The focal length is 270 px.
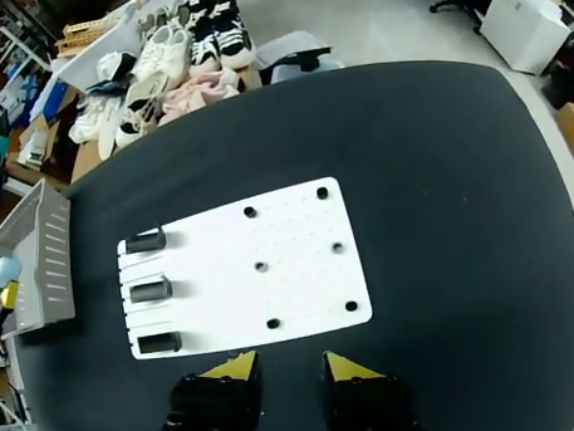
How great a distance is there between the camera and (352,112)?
0.32 metres

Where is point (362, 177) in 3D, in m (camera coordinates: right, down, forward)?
(0.085, -0.044, 0.292)

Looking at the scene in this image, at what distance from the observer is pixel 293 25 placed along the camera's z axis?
151.2 centimetres

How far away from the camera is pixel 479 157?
278 mm

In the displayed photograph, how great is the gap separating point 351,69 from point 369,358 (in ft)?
1.26

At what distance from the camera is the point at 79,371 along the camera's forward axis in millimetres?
279

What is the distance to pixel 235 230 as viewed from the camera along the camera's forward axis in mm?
289

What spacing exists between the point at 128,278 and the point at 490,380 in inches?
18.77

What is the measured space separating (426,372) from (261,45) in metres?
1.78

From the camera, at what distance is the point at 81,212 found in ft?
1.18

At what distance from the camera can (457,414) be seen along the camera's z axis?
19.4 cm

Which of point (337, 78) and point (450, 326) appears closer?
point (450, 326)

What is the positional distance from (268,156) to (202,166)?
0.09 m

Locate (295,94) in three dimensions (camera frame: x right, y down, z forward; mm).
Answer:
(11, -169, 343)

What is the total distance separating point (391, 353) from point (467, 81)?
1.387 feet

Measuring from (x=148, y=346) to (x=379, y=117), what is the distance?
0.39 meters

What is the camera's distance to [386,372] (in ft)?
0.75

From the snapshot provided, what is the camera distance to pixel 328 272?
260 millimetres

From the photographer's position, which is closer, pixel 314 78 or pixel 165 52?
pixel 314 78

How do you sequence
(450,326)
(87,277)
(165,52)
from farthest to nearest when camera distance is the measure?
1. (165,52)
2. (87,277)
3. (450,326)

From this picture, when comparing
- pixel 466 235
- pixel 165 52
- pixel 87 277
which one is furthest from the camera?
pixel 165 52

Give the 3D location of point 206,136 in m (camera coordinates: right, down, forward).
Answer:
(-0.110, -0.112, 0.346)
